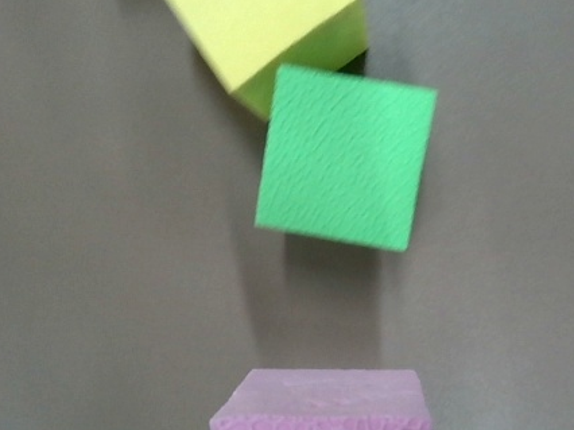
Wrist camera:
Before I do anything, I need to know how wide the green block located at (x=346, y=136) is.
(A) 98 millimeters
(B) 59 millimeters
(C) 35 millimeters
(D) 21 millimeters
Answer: B
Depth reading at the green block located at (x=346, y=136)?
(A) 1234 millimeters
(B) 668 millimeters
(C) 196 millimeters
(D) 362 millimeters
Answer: C
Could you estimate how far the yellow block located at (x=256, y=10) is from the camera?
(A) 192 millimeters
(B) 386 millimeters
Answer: A
